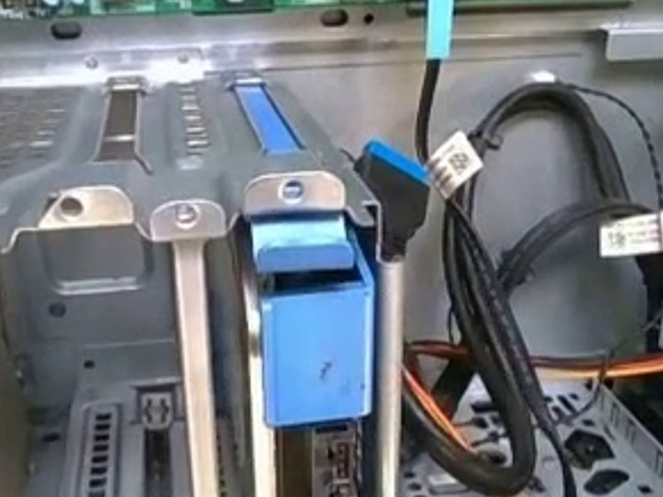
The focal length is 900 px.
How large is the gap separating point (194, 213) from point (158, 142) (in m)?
0.060

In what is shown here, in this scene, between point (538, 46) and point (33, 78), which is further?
point (538, 46)

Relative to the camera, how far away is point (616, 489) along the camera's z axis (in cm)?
30.2

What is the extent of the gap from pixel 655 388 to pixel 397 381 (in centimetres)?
18.7

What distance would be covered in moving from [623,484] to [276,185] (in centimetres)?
20.7

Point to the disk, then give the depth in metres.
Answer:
(310,315), 0.161 metres

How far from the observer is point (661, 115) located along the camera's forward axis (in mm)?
332

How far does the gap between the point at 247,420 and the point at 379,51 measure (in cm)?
16.8

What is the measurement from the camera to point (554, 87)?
12.42 inches

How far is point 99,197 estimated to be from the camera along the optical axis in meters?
0.146

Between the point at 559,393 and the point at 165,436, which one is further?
the point at 559,393

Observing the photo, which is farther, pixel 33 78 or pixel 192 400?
pixel 33 78

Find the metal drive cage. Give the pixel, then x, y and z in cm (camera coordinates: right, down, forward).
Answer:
(87, 333), at (-8.8, 3.1, 32.0)

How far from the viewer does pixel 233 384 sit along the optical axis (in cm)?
17.2

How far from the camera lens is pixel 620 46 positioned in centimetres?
31.1

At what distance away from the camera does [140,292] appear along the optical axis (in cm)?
32.0

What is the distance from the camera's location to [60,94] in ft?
0.876

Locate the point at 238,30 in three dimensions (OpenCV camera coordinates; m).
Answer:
(-0.030, -0.069, 0.291)

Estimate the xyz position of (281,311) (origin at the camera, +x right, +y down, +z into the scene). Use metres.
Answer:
(-0.009, 0.011, 0.159)
